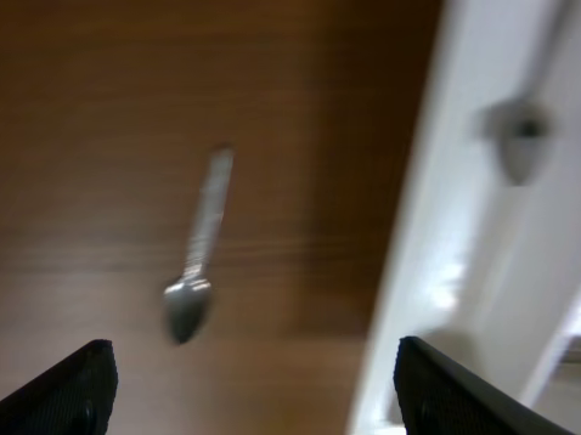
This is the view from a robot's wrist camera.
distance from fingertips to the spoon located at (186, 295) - 17 centimeters
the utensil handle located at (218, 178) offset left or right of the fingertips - left by 2 centimeters
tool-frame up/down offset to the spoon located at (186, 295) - down by 9 centimeters
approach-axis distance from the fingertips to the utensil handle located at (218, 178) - 14 centimeters
